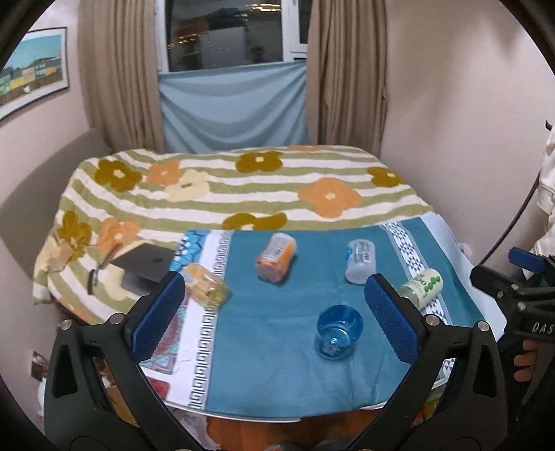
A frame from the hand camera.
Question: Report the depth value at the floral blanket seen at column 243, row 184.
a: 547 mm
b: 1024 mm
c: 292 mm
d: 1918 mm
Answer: b: 1024 mm

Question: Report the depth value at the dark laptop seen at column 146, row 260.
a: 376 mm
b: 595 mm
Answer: b: 595 mm

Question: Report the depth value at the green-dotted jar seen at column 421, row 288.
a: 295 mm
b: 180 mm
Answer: a: 295 mm

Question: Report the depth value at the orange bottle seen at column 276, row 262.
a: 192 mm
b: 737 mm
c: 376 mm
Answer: c: 376 mm

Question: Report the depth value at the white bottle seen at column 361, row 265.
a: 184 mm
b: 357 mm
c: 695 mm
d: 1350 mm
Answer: b: 357 mm

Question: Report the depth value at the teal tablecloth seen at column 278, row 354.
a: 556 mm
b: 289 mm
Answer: b: 289 mm

